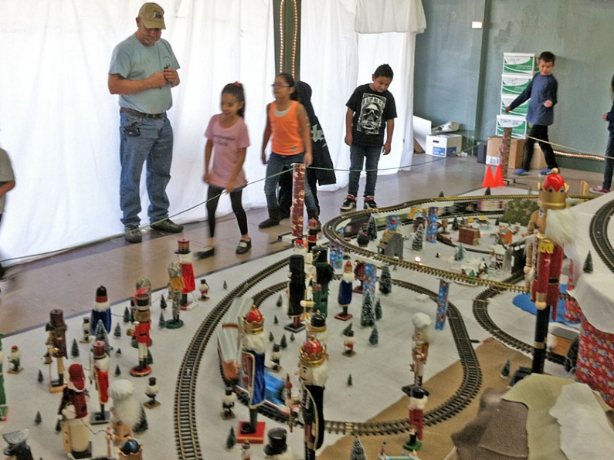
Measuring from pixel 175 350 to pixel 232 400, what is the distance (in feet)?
3.34

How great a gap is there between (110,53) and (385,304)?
421cm

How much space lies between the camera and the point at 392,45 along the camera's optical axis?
40.4 ft

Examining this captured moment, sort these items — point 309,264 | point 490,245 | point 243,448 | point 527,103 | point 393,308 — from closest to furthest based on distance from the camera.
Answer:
point 243,448, point 309,264, point 393,308, point 490,245, point 527,103

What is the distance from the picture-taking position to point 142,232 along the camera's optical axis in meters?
8.48

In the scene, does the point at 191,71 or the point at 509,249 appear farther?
the point at 191,71

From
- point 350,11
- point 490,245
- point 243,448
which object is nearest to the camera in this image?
point 243,448

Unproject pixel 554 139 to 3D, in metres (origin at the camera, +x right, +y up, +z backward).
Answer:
(4.67, 1.71, -13.30)

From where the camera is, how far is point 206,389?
479 cm

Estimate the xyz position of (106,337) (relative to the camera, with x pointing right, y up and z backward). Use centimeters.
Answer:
(-141, -76, -506)

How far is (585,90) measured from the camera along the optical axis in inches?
501

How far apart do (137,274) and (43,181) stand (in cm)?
162

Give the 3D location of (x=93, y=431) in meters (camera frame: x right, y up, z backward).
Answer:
(-1.27, -1.21, -4.31)

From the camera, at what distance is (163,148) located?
8.40m

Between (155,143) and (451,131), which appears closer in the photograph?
(155,143)

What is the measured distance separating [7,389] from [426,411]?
2.76m

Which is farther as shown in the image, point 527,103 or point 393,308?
point 527,103

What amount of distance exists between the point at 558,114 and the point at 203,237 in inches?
311

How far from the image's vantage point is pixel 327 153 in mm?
8825

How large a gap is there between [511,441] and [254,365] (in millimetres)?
1464

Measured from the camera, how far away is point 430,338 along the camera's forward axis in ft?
14.2

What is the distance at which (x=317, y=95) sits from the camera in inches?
425

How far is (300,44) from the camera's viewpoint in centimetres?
1009
